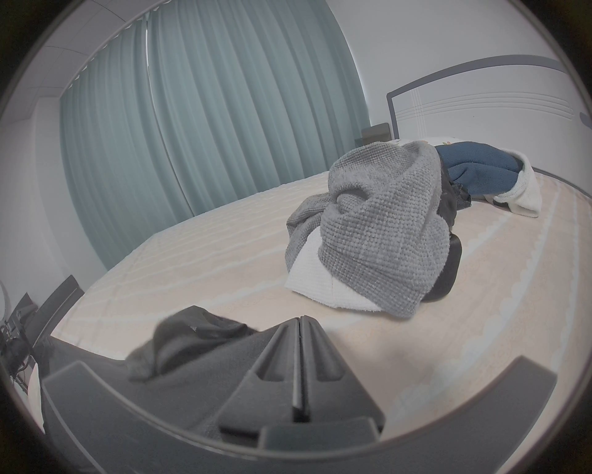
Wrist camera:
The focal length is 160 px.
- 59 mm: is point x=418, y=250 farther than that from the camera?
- yes
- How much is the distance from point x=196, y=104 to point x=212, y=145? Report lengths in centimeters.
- Roughly 37.2 cm in a straight line.
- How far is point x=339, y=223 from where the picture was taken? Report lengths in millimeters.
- 100 mm, roughly.
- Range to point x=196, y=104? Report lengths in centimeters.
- I'd say 87.2 cm.
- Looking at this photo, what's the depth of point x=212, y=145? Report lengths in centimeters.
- Around 102.3 cm.
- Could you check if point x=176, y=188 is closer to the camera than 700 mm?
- no
